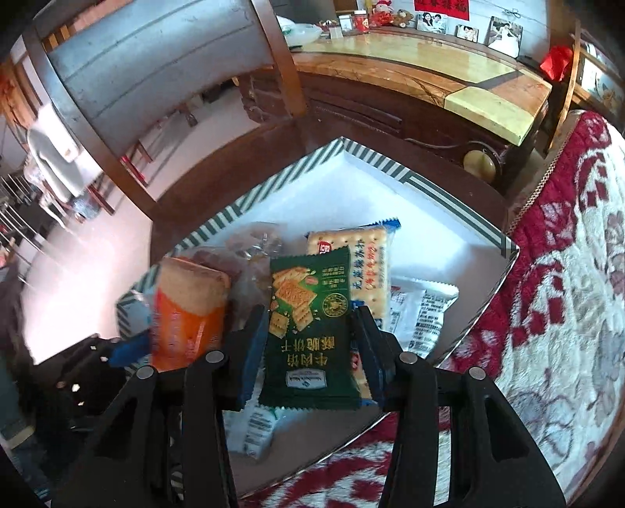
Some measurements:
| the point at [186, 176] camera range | 36 centimetres |
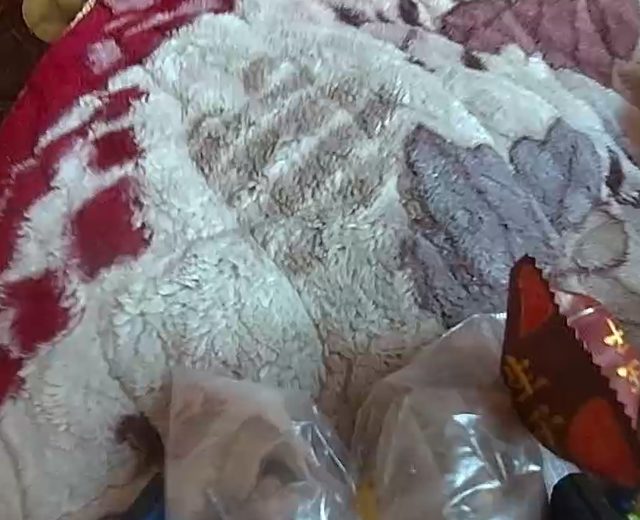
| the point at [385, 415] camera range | 10 centimetres |
